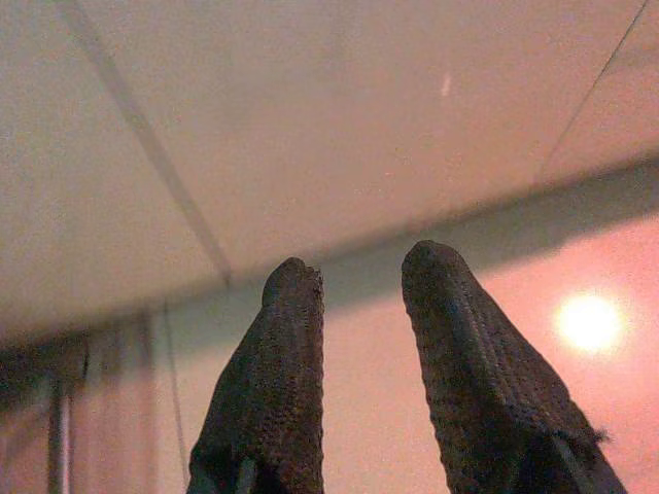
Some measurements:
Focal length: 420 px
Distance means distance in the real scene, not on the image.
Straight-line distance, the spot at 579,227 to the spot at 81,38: 89.8 cm.
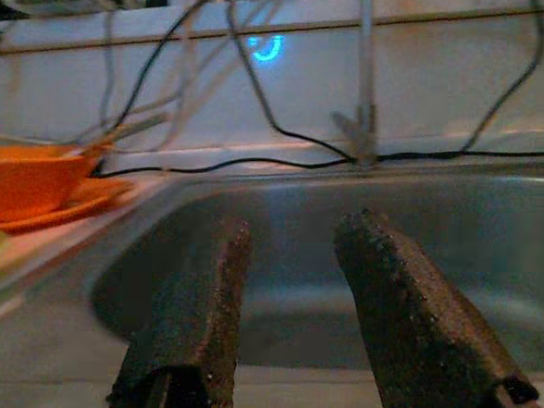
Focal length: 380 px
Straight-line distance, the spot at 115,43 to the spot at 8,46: 16.1 cm.
